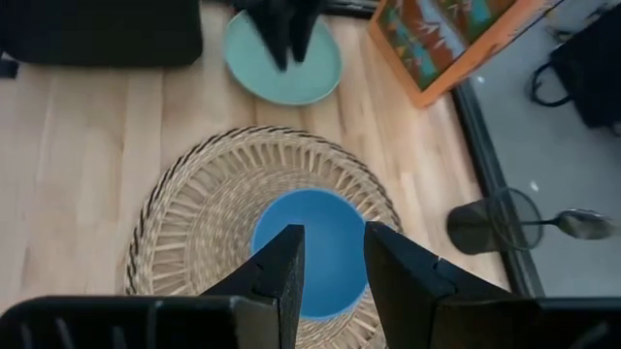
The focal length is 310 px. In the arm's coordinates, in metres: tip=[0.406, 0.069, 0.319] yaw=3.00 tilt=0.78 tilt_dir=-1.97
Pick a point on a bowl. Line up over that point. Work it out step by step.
Bowl: at (311, 207)
Spot straight below the gripper: (253, 283)
Offset right in the image: about 0.065 m
Offset up in the image: about 0.092 m
Image right, in the arm's axes = (cos(yaw), sin(yaw)) = (cos(3.00), sin(3.00)) = (-0.990, 0.141)
Image up, in the arm's axes = (-sin(yaw), cos(yaw)) = (-0.141, -0.990)
Move = offset right * image right + offset up * image up = 0.065 * (-0.990, 0.141) + 0.092 * (-0.141, -0.990) = (-0.077, -0.082) m
Target = tip + move = (0.406, 0.069) + (-0.077, -0.082) = (0.329, -0.013) m
Distance to move = sqrt((-0.077)^2 + (-0.082)^2) = 0.112 m
Lined up before the move (within 0.02 m)? 0.112 >= 0.02, so no
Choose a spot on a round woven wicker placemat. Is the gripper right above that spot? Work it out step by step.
Round woven wicker placemat: at (255, 163)
Spot straight below the gripper: (253, 283)
Offset right in the image: about -0.010 m
Offset up in the image: about 0.166 m
Image right, in the arm's axes = (cos(yaw), sin(yaw)) = (cos(3.00), sin(3.00)) = (-0.990, 0.141)
Image up, in the arm's axes = (-sin(yaw), cos(yaw)) = (-0.141, -0.990)
Move = offset right * image right + offset up * image up = -0.010 * (-0.990, 0.141) + 0.166 * (-0.141, -0.990) = (-0.014, -0.166) m
Target = tip + move = (0.406, 0.069) + (-0.014, -0.166) = (0.392, -0.097) m
Distance to move = sqrt((-0.014)^2 + (-0.166)^2) = 0.167 m
Lined up (within 0.02 m)? 0.167 >= 0.02, so no
